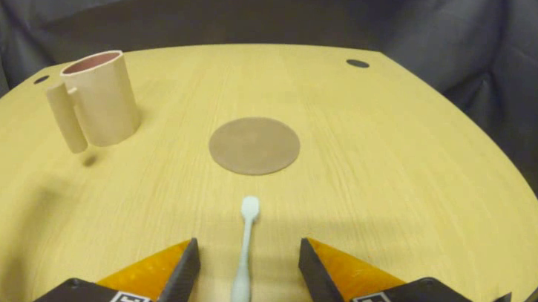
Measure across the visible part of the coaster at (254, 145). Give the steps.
Physical size ≈ 9.2 cm
Edges: (208, 146), (300, 146)
Size in pixels = 300 − 208 = 92 px
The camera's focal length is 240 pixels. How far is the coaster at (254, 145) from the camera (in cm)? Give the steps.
Depth = focal length × physical size / size in pixels = 240 × 9.2 / 92 = 24.0 cm
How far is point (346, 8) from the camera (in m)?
0.475
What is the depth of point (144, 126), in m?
0.272
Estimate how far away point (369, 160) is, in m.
0.219
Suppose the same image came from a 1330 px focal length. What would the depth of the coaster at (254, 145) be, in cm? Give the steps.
Depth = focal length × physical size / size in pixels = 1330 × 9.2 / 92 = 133.0 cm
